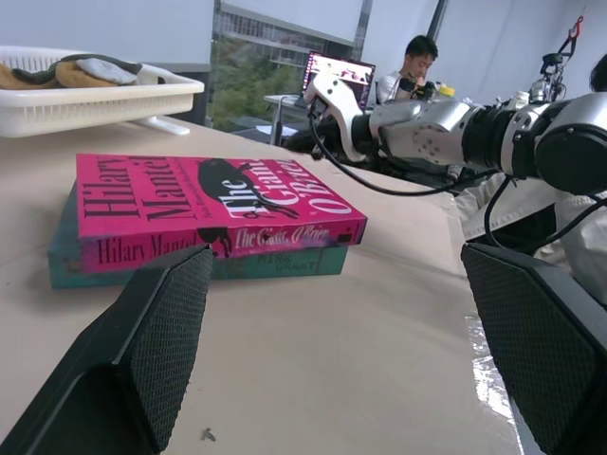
At what distance from the camera does the teal book @ [284, 265] appear?
Answer: 33.1 cm
Of pixel [309, 266] and pixel [155, 354], which has the smaller depth?
Answer: Pixel [155, 354]
what depth is pixel [442, 227] at
Answer: 51.8 cm
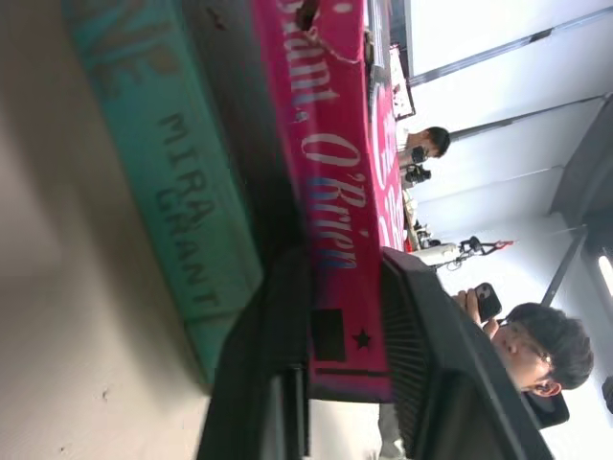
At what distance from the camera does pixel [196, 86] appear?
Answer: 9.1 cm
Of pixel [85, 218] and pixel [486, 350], which has the smaller depth?
Answer: Pixel [486, 350]
what depth is pixel [290, 18] at
Answer: 7.7 cm
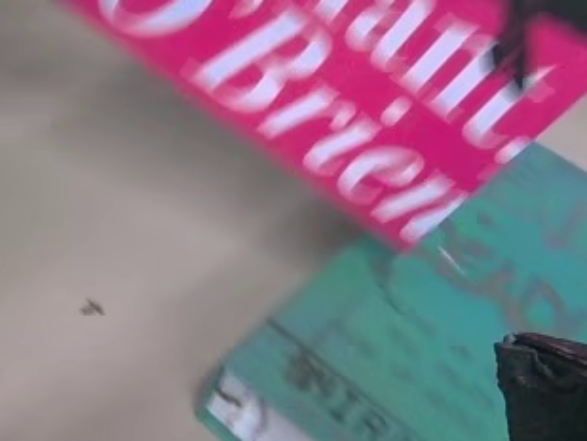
At what distance from the camera does pixel [473, 164] appear?
Answer: 26.9 cm
Of pixel [473, 240] and the pink cover @ [401, 0], which has the smaller depth?
Answer: The pink cover @ [401, 0]
what depth is pixel [295, 90] at
Answer: 26.1 cm
